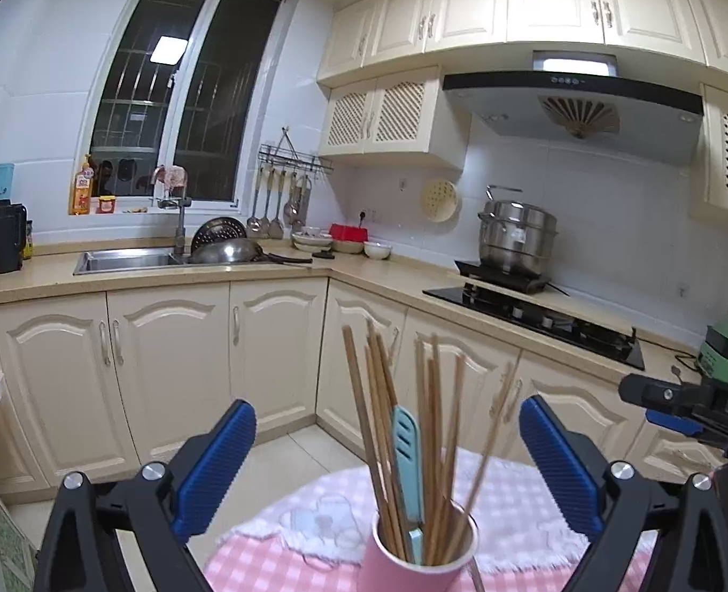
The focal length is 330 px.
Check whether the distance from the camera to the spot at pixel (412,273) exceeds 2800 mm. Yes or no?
no
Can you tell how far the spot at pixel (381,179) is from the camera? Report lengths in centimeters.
183.7 cm
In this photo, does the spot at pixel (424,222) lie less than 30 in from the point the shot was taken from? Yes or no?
no
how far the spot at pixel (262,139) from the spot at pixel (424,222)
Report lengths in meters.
0.956 m
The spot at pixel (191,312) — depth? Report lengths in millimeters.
957 mm
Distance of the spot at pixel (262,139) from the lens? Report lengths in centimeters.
150.8 cm
